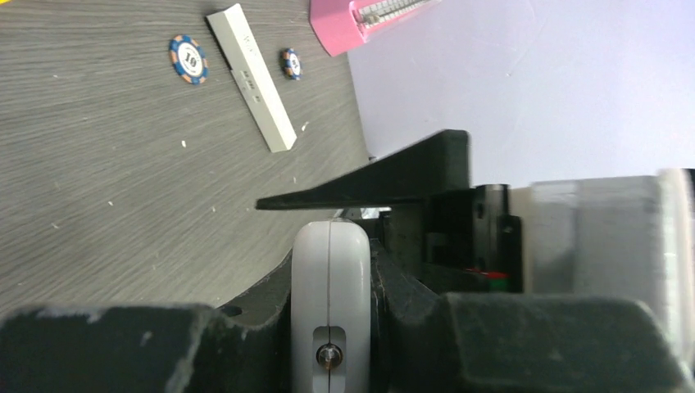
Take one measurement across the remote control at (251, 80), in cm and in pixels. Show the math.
True span ≈ 3.5 cm
Opposite edges: (239, 86), (270, 73)
Span in pixels = √((270 - 239)² + (86 - 73)²) = 34 px
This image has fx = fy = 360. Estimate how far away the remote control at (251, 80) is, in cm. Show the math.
Depth = focal length · true span / span in pixels = 360 · 3.5 / 34 = 37.1 cm
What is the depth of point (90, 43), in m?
0.22
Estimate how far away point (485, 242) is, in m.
0.14
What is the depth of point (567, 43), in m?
0.65
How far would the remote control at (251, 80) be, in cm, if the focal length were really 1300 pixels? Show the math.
Depth = focal length · true span / span in pixels = 1300 · 3.5 / 34 = 133.8 cm
